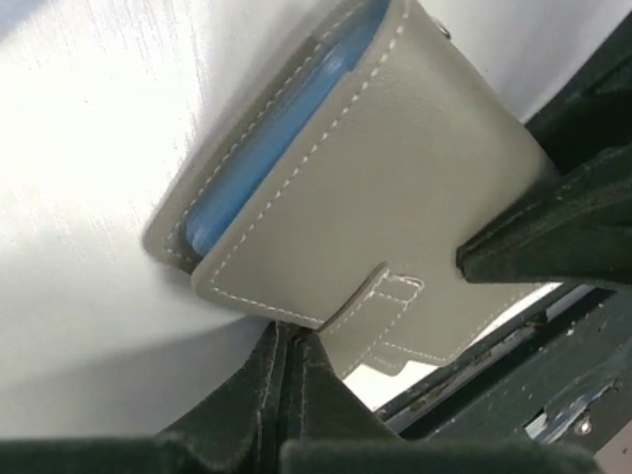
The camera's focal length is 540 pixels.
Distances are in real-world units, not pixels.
How long would a straight line from the spot at <485, 265> to the spot at <586, 427> be?
Answer:
~217 mm
Guess how far the spot at <182, 212> is from the lens.
Answer:
~121 mm
Can you estimate how far the spot at <470, 110> is from the spot at <182, 212>?
Answer:
~66 mm
Distance of the spot at <586, 427> from the lens?
Answer:
~301 mm
How far is the spot at <470, 110> from where the picture was taken?
Answer:
~117 mm
